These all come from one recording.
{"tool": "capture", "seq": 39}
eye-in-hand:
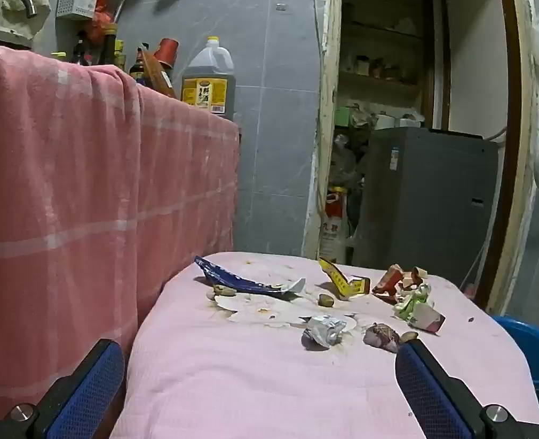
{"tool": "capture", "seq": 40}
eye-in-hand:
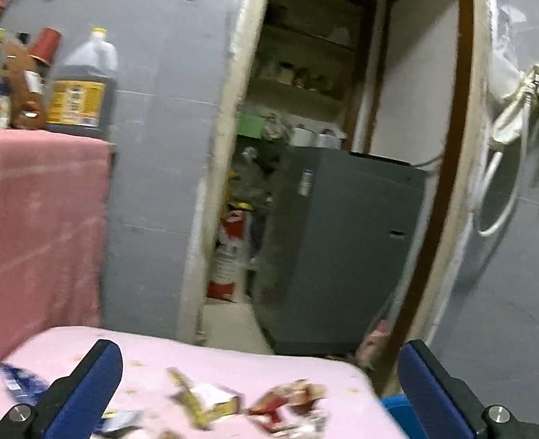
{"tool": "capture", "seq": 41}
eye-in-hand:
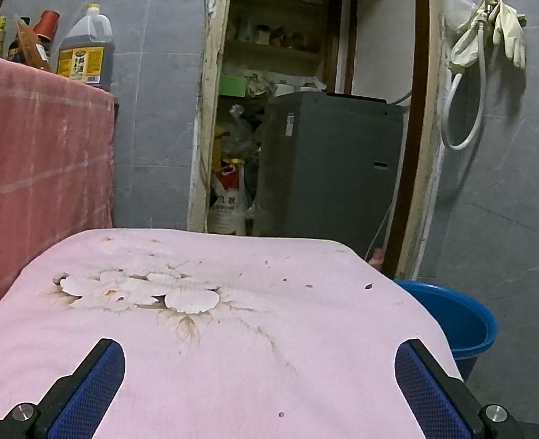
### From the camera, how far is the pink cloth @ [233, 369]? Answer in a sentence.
It's about 8.1 in away.

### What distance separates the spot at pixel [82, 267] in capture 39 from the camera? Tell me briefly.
Depth: 8.7 in.

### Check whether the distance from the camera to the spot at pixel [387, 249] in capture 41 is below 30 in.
no

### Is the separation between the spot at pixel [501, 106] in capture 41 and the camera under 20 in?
no

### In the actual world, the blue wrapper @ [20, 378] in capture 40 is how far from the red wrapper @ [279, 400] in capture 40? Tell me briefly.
roughly 10.2 in

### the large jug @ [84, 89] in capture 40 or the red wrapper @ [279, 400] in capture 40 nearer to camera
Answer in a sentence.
The nearer one is the red wrapper.

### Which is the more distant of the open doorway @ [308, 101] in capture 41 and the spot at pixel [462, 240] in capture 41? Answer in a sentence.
The open doorway @ [308, 101] in capture 41 is the farther one.

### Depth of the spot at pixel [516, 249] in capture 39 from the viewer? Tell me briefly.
Depth: 34.5 in.

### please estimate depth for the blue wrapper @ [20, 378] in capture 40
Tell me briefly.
8.4 in.

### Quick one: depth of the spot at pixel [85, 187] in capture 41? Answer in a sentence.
The spot at pixel [85, 187] in capture 41 sits about 21.0 in away.

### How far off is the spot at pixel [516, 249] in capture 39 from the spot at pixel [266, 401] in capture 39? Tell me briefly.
Approximately 41.9 in.

